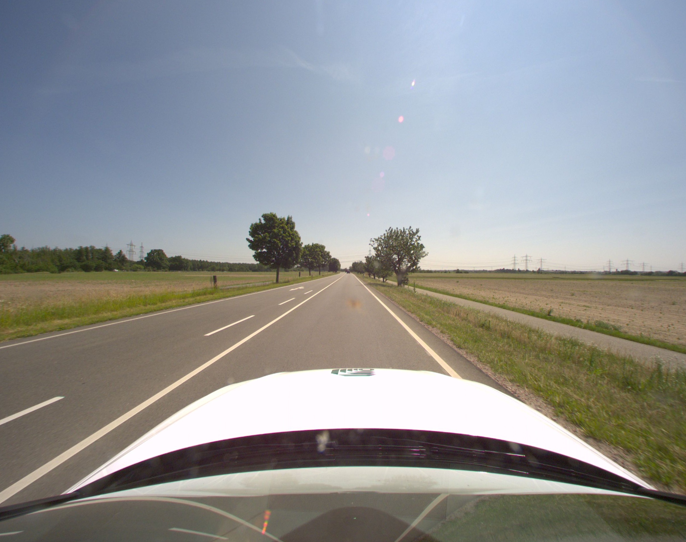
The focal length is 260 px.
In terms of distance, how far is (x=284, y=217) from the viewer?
3677cm

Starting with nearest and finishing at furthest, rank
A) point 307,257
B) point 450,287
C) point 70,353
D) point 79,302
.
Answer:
1. point 70,353
2. point 79,302
3. point 450,287
4. point 307,257

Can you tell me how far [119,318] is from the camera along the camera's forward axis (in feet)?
30.6

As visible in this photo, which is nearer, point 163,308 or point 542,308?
point 163,308

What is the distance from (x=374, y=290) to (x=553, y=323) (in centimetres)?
1062

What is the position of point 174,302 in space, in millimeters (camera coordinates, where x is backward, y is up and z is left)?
(-13703, -1566, 8581)

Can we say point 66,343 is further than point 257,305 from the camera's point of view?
No

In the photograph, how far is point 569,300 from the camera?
23750 mm

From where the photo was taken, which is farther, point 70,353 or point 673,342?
point 673,342

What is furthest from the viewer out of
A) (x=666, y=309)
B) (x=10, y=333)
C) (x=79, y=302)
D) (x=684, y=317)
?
(x=666, y=309)

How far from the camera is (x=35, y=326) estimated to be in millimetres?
7963

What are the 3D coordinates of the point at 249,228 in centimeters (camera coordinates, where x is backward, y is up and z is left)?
(-3594, 578, 1258)

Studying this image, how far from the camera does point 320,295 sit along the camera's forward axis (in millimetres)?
16384

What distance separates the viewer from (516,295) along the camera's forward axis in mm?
29523

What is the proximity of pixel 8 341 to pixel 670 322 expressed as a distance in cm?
2604

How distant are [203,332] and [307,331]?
263 cm

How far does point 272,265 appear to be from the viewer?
3678 centimetres

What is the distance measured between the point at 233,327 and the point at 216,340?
1.45 meters

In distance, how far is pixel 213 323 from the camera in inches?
316

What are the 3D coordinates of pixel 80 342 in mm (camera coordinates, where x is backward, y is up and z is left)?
(-6100, -1578, 5906)

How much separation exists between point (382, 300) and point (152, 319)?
9571mm

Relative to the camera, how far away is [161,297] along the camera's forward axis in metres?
13.7

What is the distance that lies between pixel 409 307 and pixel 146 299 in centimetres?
1229
